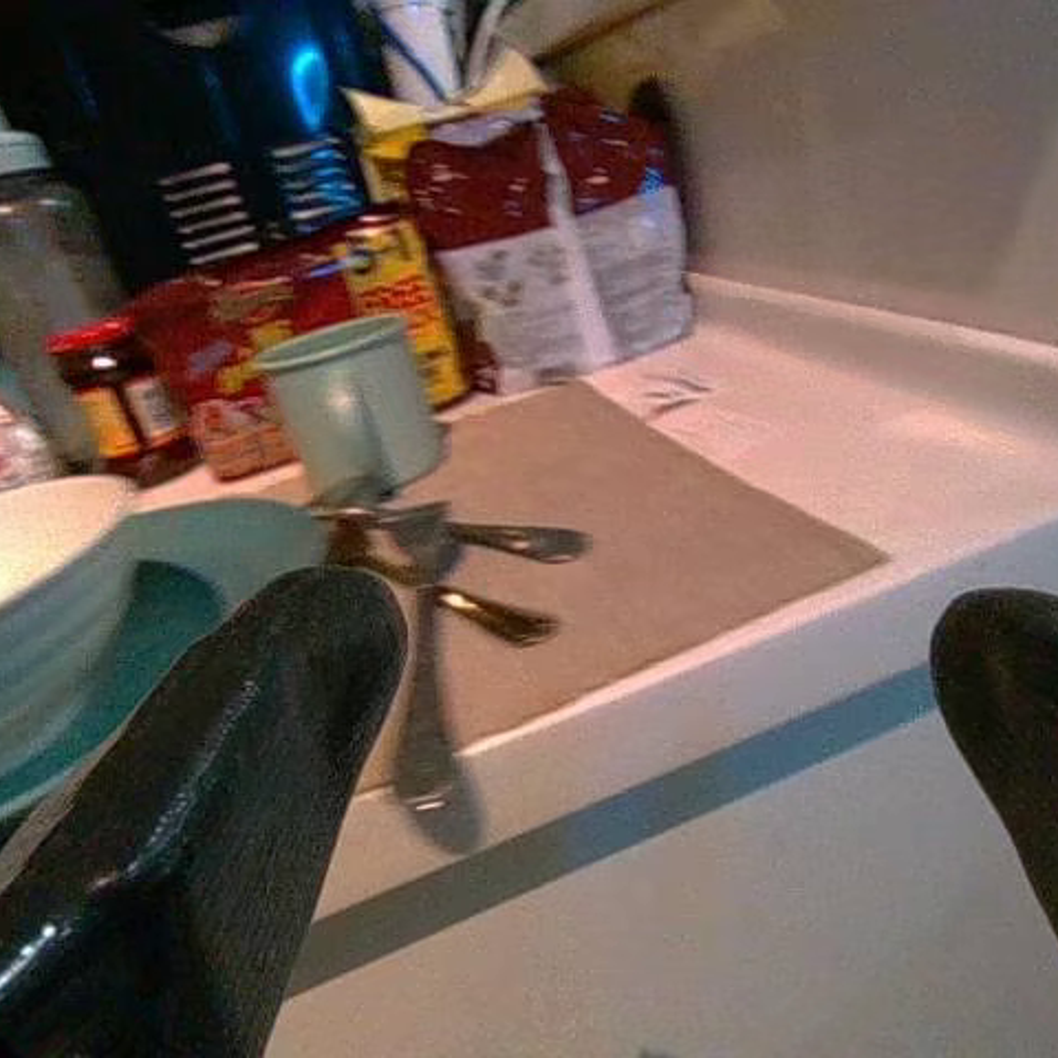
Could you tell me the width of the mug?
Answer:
Maybe 7 cm.
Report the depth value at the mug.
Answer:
44 cm, roughly.
